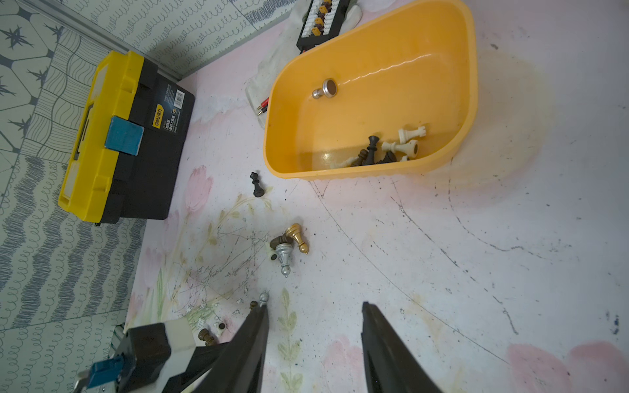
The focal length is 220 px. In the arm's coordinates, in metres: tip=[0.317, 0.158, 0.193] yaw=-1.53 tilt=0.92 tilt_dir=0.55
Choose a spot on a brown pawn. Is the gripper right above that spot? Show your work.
Brown pawn: pixel (361, 159)
Spot straight below the gripper: (402, 287)
Error right in the image ≈ -0.030 m
Error up in the image ≈ 0.142 m
Image right, in the arm's axes = (cos(yaw), sin(yaw)) = (cos(-1.53), sin(-1.53)) = (0.041, -0.999)
Image up, in the arm's axes = (-sin(yaw), cos(yaw)) = (0.999, 0.041)
Move = error right * image right + error up * image up = -0.030 * (0.041, -0.999) + 0.142 * (0.999, 0.041) = (0.141, 0.036) m
New position = tip + move = (0.317, 0.158) + (0.141, 0.036) = (0.458, 0.194) m
Distance to move = sqrt(0.141^2 + 0.036^2) = 0.146 m
Lined up (within 0.02 m)? 0.146 >= 0.02, so no
